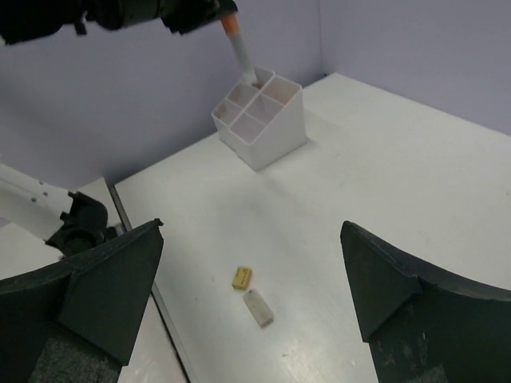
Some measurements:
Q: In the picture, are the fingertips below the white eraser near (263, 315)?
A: No
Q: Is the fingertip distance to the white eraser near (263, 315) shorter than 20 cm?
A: No
